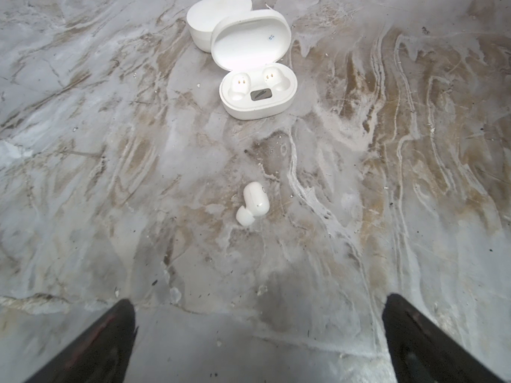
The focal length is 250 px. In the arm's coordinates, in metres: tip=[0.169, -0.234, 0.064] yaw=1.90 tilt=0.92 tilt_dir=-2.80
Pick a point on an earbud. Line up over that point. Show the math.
Earbud: pixel (256, 207)
Going straight down, the gripper lands at: (256, 311)
Gap right in the picture ~ 0.000 m
Gap up in the picture ~ 0.054 m
Picture right, in the arm's axes = (cos(yaw), sin(yaw)) = (cos(1.90), sin(1.90)) = (-0.323, 0.946)
Picture up, in the arm's axes = (-sin(yaw), cos(yaw)) = (-0.946, -0.323)
Move = gap right * picture right + gap up * picture up = 0.000 * (-0.323, 0.946) + 0.054 * (-0.946, -0.323) = (-0.051, -0.017) m
Goal = tip + move = (0.169, -0.234) + (-0.051, -0.017) = (0.118, -0.251) m
Distance to move = sqrt((-0.051)**2 + (-0.017)**2) = 0.054 m
Lined up already (within 0.02 m)? 0.054 >= 0.02, so no
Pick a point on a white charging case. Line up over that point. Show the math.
White charging case: pixel (251, 37)
Going straight down, the gripper lands at: (256, 311)
Gap right in the picture ~ -0.003 m
Gap up in the picture ~ 0.169 m
Picture right, in the arm's axes = (cos(yaw), sin(yaw)) = (cos(1.90), sin(1.90)) = (-0.323, 0.946)
Picture up, in the arm's axes = (-sin(yaw), cos(yaw)) = (-0.946, -0.323)
Move = gap right * picture right + gap up * picture up = -0.003 * (-0.323, 0.946) + 0.169 * (-0.946, -0.323) = (-0.159, -0.057) m
Goal = tip + move = (0.169, -0.234) + (-0.159, -0.057) = (0.010, -0.291) m
Distance to move = sqrt((-0.159)**2 + (-0.057)**2) = 0.169 m
Lined up already (within 0.02 m)? 0.169 >= 0.02, so no
